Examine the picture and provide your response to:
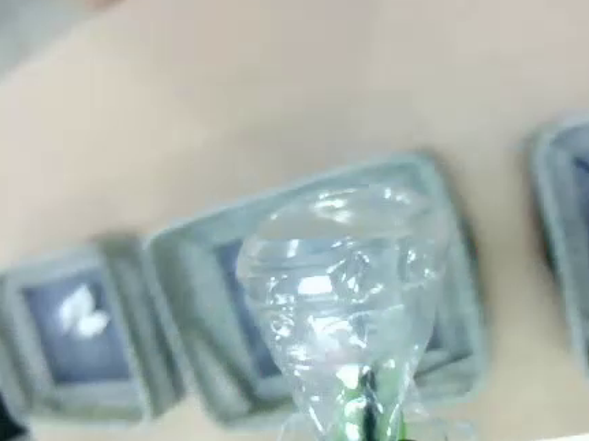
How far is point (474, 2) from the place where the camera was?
0.416 m

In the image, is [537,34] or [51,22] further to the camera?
[51,22]

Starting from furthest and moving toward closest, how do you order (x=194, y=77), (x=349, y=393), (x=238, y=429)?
(x=194, y=77), (x=238, y=429), (x=349, y=393)

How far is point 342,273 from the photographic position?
0.370 feet

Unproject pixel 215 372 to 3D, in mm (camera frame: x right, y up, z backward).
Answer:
(-86, -158, -507)

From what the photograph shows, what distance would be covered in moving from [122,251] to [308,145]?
0.240m

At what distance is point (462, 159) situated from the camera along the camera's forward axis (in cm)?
44.2

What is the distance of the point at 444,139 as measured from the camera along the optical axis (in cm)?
44.6

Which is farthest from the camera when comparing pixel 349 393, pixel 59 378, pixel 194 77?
pixel 59 378

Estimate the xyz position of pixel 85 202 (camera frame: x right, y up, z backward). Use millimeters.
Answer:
(-267, 27, -604)

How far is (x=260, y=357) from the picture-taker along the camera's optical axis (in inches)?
21.10

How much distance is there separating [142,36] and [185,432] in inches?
19.34

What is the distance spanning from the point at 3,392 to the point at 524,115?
2.448 ft

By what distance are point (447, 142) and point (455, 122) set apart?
21 mm

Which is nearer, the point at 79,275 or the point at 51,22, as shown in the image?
the point at 79,275

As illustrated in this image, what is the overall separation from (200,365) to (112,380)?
0.209 meters

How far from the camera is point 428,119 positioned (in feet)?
1.470

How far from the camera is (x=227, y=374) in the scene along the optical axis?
20.32 inches

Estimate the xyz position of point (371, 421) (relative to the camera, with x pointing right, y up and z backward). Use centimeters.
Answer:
(1.6, -4.2, -9.9)

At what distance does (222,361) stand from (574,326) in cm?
35.3

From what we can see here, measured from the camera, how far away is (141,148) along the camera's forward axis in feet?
1.843

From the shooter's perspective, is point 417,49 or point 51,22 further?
point 51,22

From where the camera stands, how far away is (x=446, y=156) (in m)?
0.447
